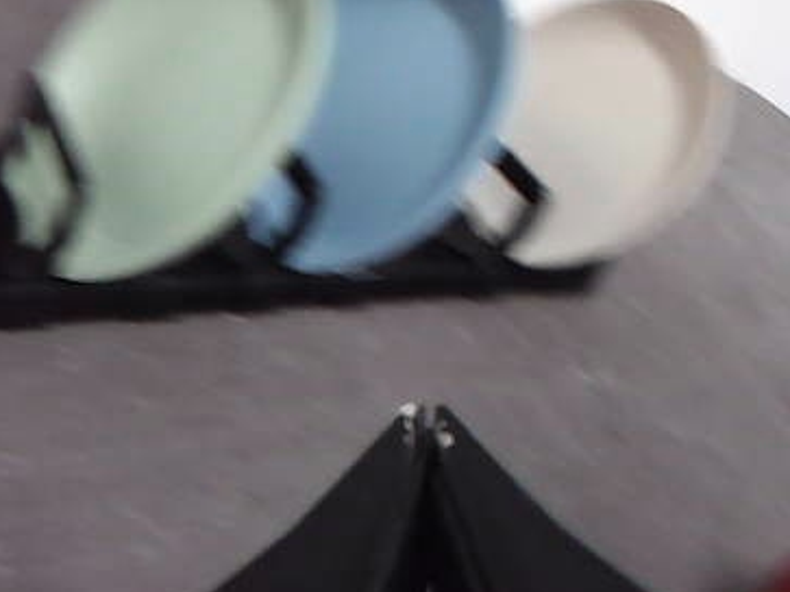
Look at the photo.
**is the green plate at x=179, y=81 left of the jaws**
Yep.

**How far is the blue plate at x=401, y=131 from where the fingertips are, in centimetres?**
Roughly 42.3 cm.

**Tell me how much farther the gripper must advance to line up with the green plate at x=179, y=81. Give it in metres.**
Roughly 0.400 m.

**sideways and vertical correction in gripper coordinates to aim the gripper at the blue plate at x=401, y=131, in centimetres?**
Left by 1.3 cm, down by 6.3 cm.

